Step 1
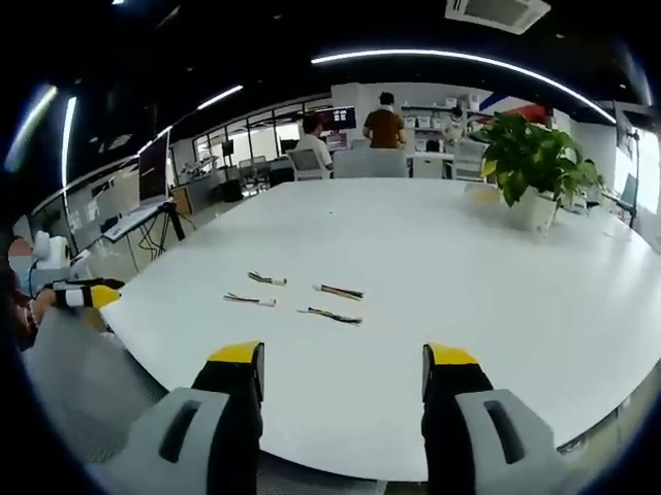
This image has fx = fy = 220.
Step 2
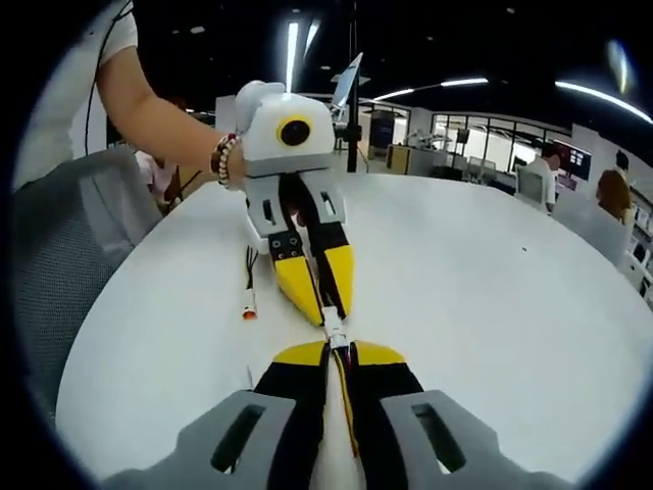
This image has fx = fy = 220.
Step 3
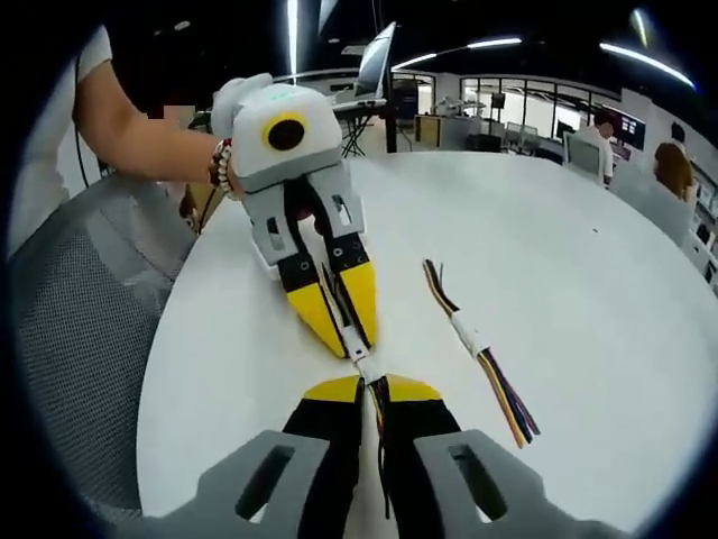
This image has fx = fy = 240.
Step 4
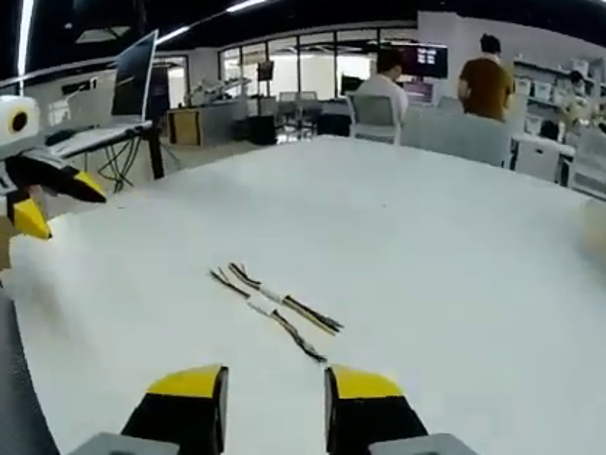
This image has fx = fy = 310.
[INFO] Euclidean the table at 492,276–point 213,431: 385 mm.
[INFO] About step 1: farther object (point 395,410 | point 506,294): Point 506,294.
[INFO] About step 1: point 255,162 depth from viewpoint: 5065 mm.
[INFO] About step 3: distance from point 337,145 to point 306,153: 19 mm.
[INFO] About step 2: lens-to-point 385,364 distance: 83 mm.
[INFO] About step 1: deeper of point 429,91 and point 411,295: Point 429,91.
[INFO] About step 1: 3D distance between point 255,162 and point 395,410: 5929 mm.
